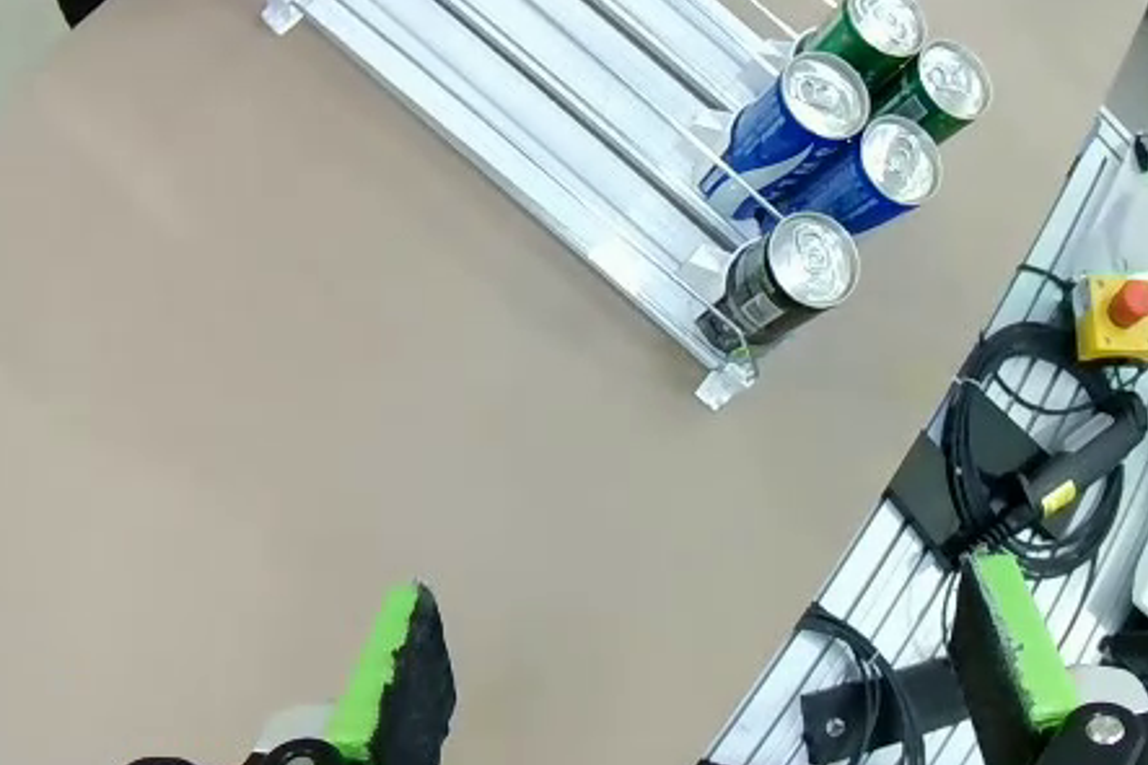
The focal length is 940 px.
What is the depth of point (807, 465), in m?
0.584
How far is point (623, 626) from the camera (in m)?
0.530
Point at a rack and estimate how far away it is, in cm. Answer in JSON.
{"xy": [581, 68], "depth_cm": 59.3}
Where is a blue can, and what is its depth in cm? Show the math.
Pixel: (817, 107)
Endpoints: (751, 104), (817, 170)
Span in pixels = sqrt((817 - 751)^2 + (170 - 104)^2) = 93 px
Physical span: about 5.1 cm
Depth = focal length * physical span / span in pixels = 940 * 5.1 / 93 = 51.5 cm
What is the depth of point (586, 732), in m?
0.510
